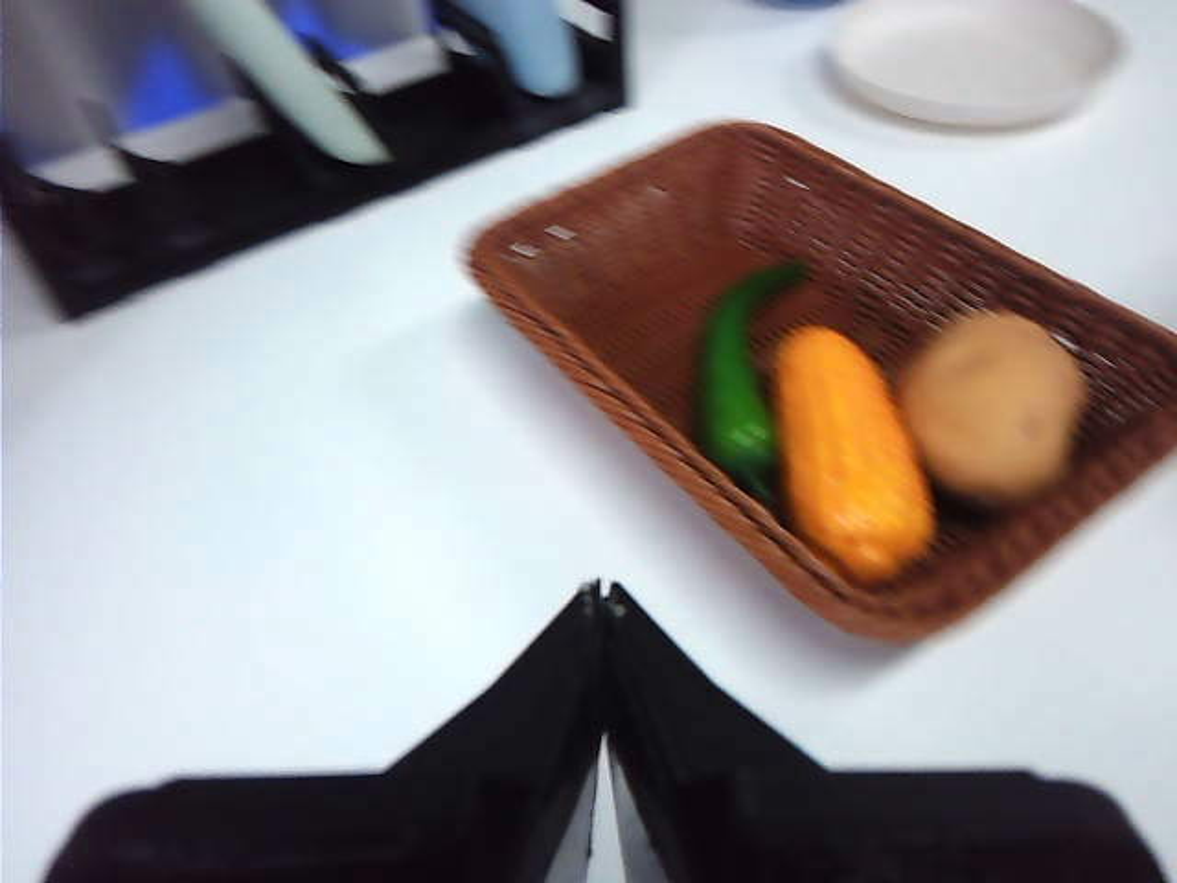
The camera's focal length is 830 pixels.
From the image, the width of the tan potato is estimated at 6.2 cm.
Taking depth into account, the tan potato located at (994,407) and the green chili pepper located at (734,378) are 10.5 cm apart.
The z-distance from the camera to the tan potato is 29.2 cm.
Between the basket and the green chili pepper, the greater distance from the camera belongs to the basket.
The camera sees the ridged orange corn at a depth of 30.6 cm.
